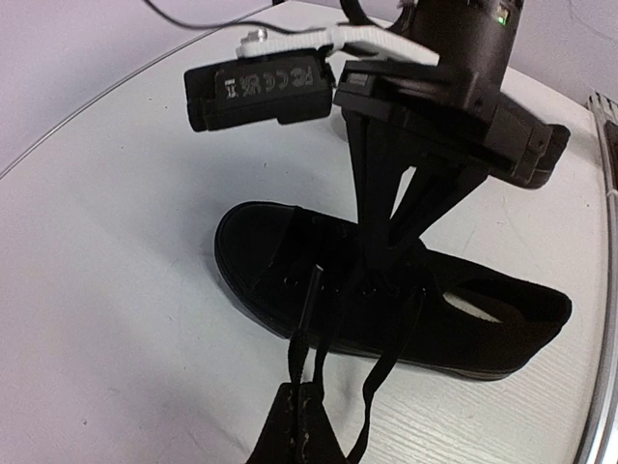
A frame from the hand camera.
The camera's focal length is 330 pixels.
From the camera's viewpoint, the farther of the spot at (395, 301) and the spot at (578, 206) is the spot at (578, 206).
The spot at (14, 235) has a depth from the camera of two hundred seventy-five millimetres.
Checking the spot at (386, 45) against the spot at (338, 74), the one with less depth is the spot at (386, 45).
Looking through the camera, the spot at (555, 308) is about one hundred sixty-two millimetres away.
